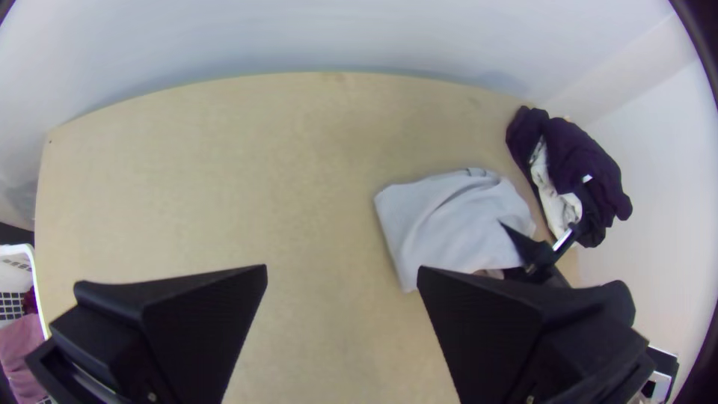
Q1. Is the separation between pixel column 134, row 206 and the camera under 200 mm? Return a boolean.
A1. False

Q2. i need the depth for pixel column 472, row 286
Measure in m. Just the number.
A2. 0.068

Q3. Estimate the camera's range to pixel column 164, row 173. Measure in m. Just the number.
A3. 0.293

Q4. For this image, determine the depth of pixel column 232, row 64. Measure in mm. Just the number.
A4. 348

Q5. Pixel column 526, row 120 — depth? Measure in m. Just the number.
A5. 0.445

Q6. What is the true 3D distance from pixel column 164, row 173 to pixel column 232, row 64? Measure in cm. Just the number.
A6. 20.5

